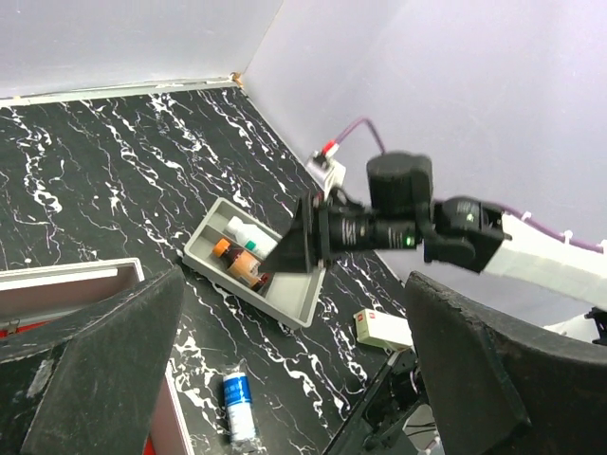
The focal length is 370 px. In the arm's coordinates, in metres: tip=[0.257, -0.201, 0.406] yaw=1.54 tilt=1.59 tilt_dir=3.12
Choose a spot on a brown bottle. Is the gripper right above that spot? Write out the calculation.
Brown bottle: pixel (241, 263)
Where the gripper would land: (97, 446)
Offset right in the image ≈ 0.119 m
Offset up in the image ≈ 0.263 m
Image right, in the arm's axes = (cos(yaw), sin(yaw)) = (cos(1.54), sin(1.54)) = (0.031, 1.000)
Image up, in the arm's axes = (-sin(yaw), cos(yaw)) = (-1.000, 0.031)
Move = offset right × image right + offset up × image up = 0.119 × (0.031, 1.000) + 0.263 × (-1.000, 0.031) = (-0.259, 0.127) m
Target = tip + move = (0.257, -0.201) + (-0.259, 0.127) = (-0.002, -0.074) m
Distance to move = √((-0.259)² + 0.127²) = 0.288 m
Lined up (within 0.02 m)? 0.288 ≥ 0.02, so no
